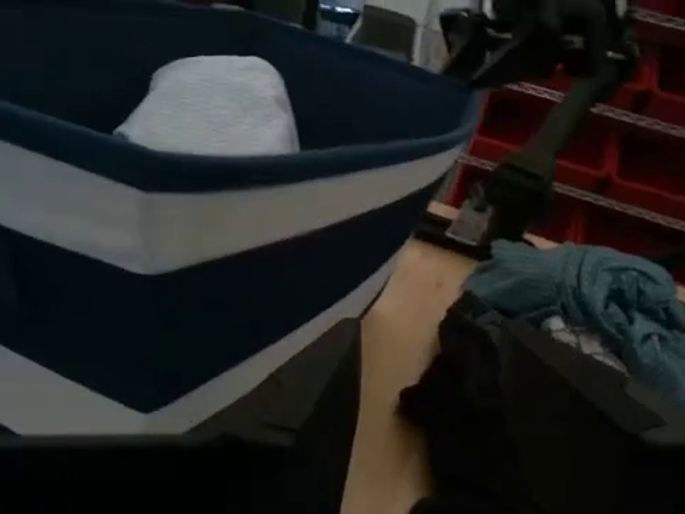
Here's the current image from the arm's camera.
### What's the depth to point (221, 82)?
Roughly 377 mm.

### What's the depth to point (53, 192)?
Roughly 130 mm.

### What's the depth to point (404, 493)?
Roughly 336 mm.

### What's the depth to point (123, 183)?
Roughly 121 mm.

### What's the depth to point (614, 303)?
Roughly 434 mm.

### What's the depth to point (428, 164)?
Roughly 242 mm.

